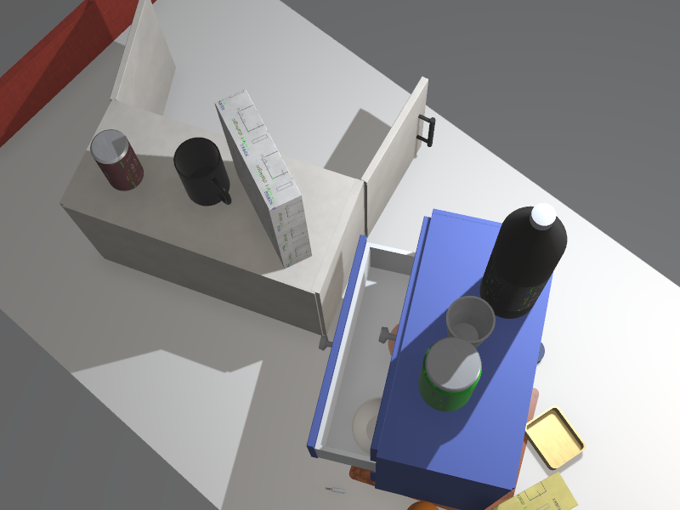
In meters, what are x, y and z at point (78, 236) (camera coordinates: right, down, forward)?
(-0.554, -0.039, 1.960)

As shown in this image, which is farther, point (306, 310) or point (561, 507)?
point (306, 310)

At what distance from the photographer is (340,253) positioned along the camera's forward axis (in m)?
1.69

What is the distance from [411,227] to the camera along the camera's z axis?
1.94m

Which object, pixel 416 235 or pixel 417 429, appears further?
pixel 416 235

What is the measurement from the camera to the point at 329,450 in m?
1.53

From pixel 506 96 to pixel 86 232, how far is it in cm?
154.9

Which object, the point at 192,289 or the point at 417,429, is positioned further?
the point at 192,289

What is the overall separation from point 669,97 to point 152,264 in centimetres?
179.9

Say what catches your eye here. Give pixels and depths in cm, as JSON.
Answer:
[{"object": "can", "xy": [116, 160], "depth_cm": 157.0}, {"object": "bottle", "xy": [523, 260], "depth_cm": 118.6}]

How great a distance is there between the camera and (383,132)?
202.1 centimetres

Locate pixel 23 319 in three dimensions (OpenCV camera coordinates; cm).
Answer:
(-65.2, 13.2, 190.1)

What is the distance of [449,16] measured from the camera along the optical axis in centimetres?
298.2

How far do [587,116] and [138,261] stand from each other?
159.3cm

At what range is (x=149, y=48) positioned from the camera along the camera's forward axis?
6.192 feet

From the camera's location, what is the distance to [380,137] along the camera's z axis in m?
2.02

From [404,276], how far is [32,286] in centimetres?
78.4

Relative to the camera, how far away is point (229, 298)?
1866 mm
